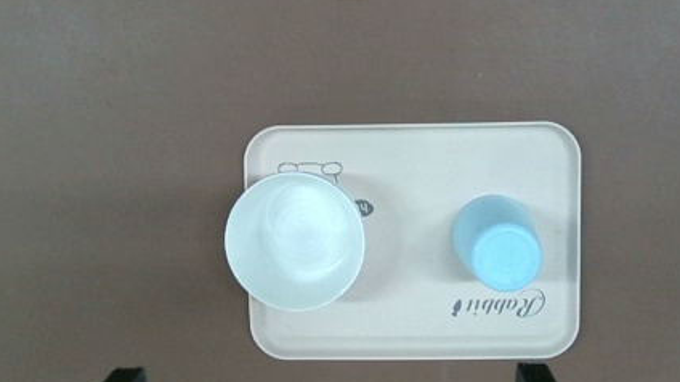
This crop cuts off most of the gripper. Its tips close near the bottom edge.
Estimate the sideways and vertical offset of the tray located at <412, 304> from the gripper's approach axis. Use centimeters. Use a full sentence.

The alignment correction needed for the tray located at <412, 304> in the end effector's frame is 4.6 cm to the right and 12.6 cm down.

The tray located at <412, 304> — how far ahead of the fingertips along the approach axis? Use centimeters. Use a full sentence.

The forward distance from the fingertips along the approach axis to the tray located at <412, 304> is 41.0 cm.

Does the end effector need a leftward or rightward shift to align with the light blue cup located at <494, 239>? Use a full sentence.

With the gripper as reference, the light blue cup located at <494, 239> sits to the right.

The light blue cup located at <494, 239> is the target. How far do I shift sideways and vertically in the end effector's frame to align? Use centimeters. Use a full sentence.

Aligning the claw with the light blue cup located at <494, 239> in the end effector's frame takes 10.2 cm to the right and 3.9 cm down.

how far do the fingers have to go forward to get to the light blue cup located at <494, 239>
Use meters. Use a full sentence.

Along the tool axis, the light blue cup located at <494, 239> sits beyond the tool tip by 0.307 m.

